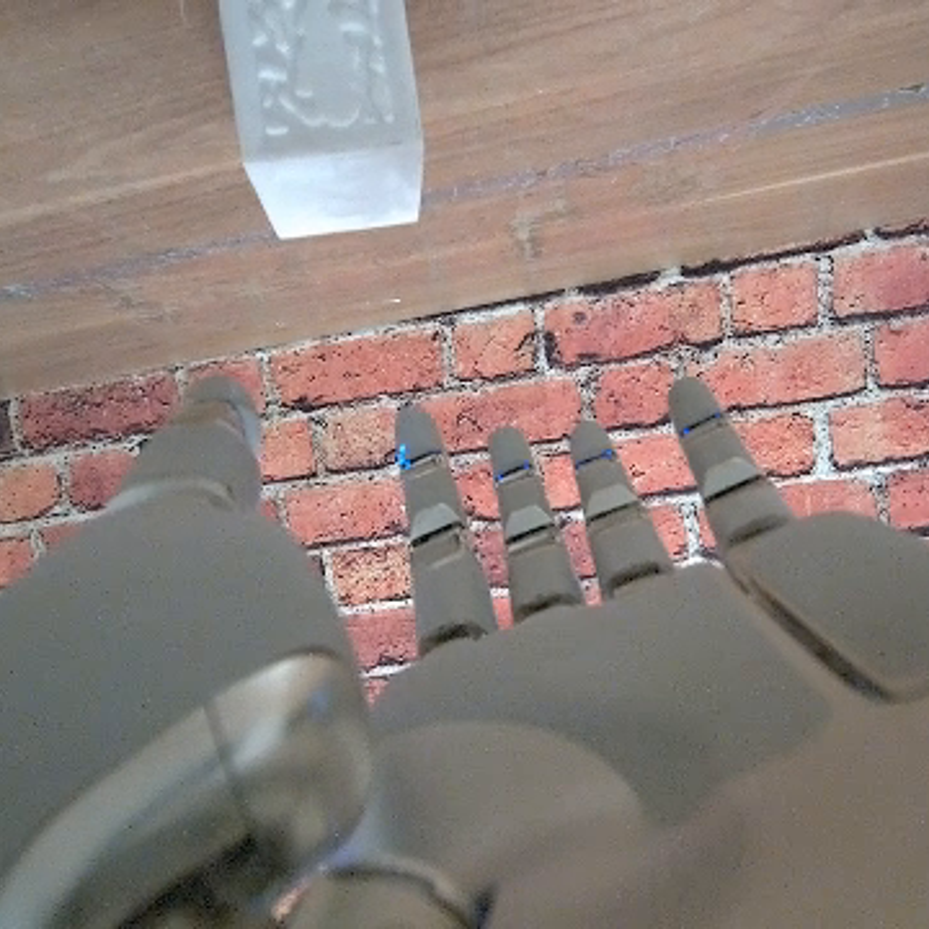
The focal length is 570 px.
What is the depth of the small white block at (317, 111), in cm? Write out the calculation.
True size: about 5.2 cm
Edges: (237, 123), (416, 98)
Size in pixels = sqrt((416 - 237)^2 + (123 - 98)^2) = 181 px
Depth = focal length * true size / size in pixels = 570 * 5.2 / 181 = 16.4 cm
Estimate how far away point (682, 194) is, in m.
0.388
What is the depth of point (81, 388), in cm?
63.7
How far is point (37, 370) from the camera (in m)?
0.543
